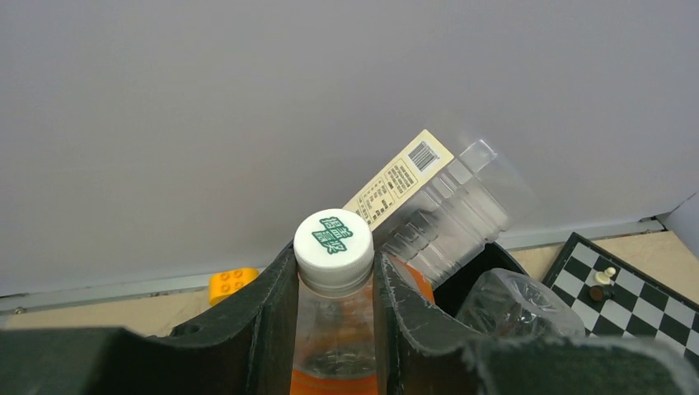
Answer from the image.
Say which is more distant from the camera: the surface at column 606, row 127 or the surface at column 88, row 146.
the surface at column 606, row 127

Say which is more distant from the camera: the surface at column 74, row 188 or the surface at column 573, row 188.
the surface at column 573, row 188

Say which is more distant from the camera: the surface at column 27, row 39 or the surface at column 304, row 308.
the surface at column 27, row 39

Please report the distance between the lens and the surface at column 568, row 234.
62.7 centimetres

